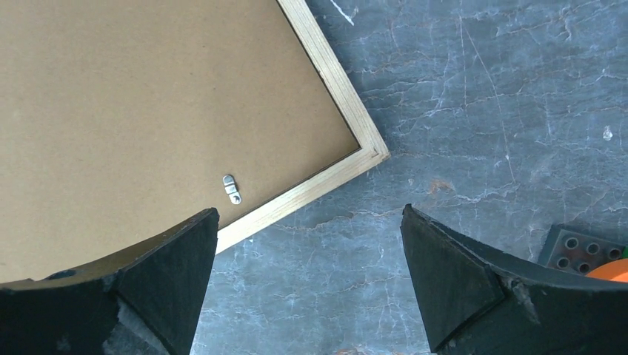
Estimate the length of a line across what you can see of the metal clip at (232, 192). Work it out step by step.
Actual size ~ 2.3 cm
Edges: (226, 175), (236, 203)
Size in the image = sqrt((236 - 226)**2 + (203 - 175)**2) = 30 px
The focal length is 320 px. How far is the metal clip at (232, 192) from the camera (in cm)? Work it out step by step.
Depth = focal length * actual size / size in the image = 320 * 2.3 / 30 = 24.5 cm
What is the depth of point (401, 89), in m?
0.232
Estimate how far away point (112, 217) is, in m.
0.260
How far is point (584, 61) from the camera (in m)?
0.223
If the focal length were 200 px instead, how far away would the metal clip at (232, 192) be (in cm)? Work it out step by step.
Depth = focal length * actual size / size in the image = 200 * 2.3 / 30 = 15.3 cm
